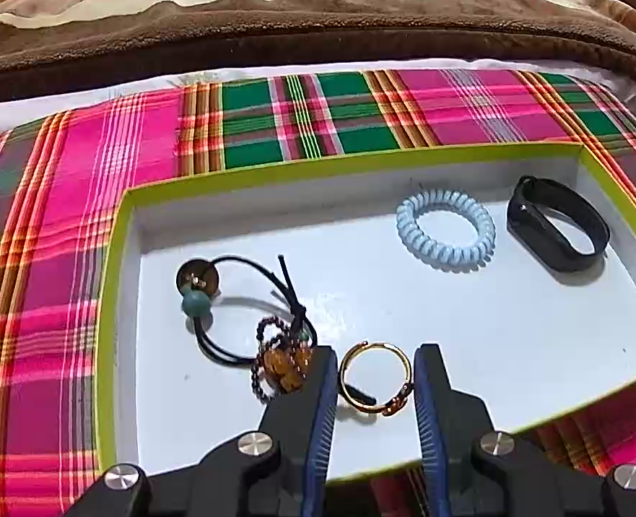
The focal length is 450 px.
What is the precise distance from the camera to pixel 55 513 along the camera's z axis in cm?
14.1

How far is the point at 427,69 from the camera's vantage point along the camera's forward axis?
344 millimetres

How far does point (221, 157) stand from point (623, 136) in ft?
1.05

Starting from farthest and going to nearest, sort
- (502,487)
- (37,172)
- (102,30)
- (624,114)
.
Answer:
(102,30), (624,114), (37,172), (502,487)

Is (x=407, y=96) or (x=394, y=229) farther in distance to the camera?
(x=407, y=96)

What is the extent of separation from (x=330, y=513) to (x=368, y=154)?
6.74 inches

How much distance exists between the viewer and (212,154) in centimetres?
27.5

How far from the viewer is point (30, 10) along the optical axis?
549mm

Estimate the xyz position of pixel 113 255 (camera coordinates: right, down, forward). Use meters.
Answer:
(-0.095, -0.001, 0.190)

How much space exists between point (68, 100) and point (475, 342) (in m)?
0.46

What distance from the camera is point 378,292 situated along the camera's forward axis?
21.0 centimetres

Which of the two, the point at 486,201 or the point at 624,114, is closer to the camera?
the point at 486,201

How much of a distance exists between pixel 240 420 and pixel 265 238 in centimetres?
9.6

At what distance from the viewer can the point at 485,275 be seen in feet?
0.71

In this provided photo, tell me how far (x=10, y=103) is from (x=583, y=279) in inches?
22.45

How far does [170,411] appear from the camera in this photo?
0.17 m

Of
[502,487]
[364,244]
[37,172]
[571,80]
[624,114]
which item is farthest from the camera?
[571,80]

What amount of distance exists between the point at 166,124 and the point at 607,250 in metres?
0.30

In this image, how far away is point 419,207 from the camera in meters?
0.24

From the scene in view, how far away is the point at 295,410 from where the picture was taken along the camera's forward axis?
92 mm

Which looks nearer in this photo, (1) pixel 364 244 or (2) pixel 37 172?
(1) pixel 364 244

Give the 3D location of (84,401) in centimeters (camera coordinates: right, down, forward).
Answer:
(-10.8, 6.5, 17.5)

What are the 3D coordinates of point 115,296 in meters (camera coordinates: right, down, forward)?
(-0.091, 0.017, 0.184)
